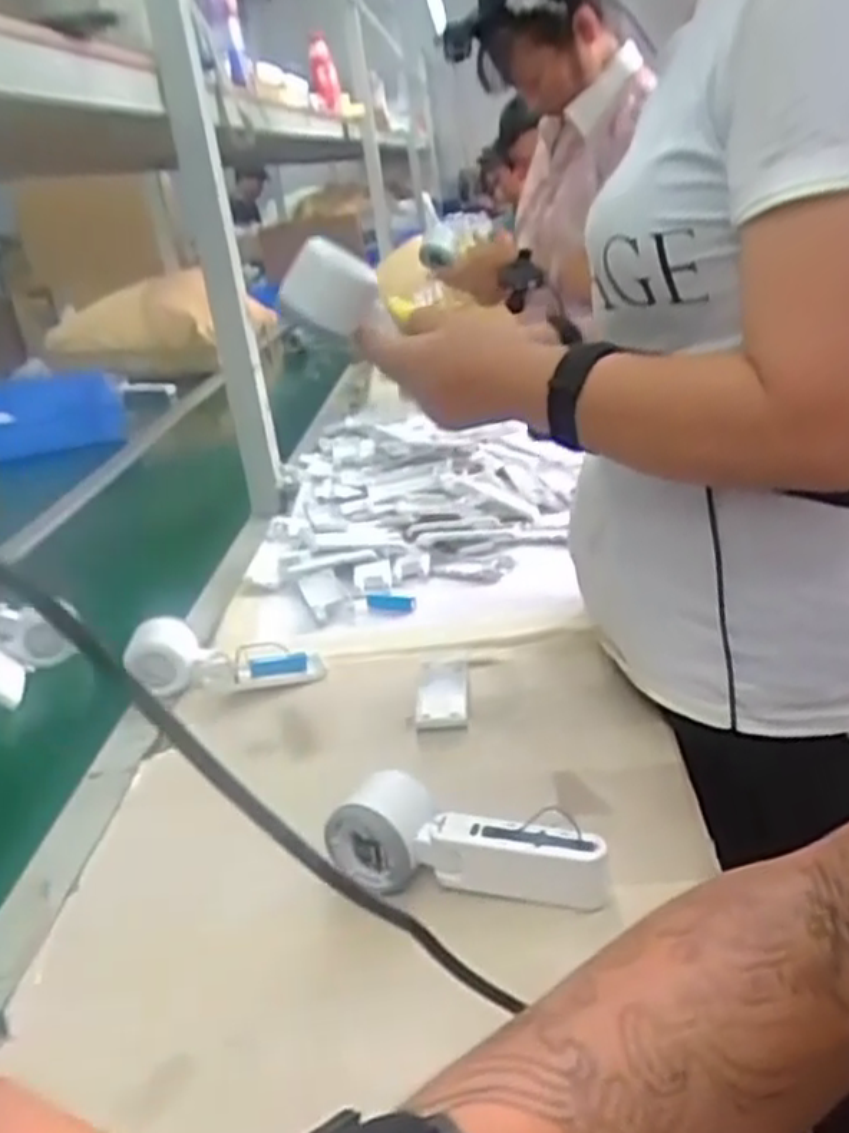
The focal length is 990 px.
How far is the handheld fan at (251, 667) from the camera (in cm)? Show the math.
Edge pixels: (133, 633), (319, 679)
Physical size ≈ 16.9 cm
Size in the image = √((319 - 133)² + (679 - 633)²) = 192 px
Distance from the camera = focal length × physical size / size in the image = 990 × 16.9 / 192 = 87.1 cm
